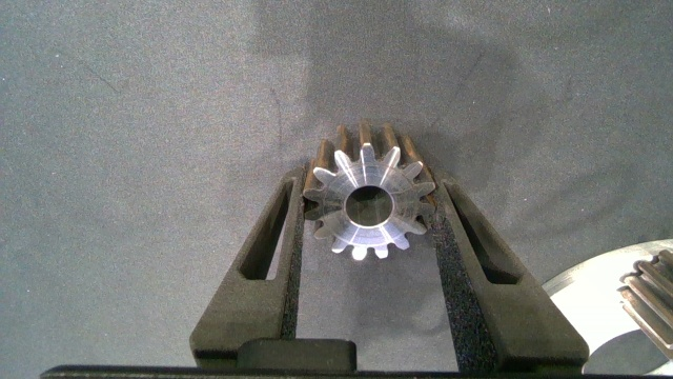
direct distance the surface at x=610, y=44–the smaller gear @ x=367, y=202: 9.3 centimeters.
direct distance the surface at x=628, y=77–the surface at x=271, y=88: 12.0 centimeters.
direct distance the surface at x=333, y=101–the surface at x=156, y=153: 7.1 centimeters.
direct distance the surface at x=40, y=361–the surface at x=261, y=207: 17.2 centimeters.
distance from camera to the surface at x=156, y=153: 13.1 centimeters.
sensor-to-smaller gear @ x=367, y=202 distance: 11.6 centimeters.
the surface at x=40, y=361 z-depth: 19.2 centimeters.
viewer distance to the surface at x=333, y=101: 11.9 centimeters.
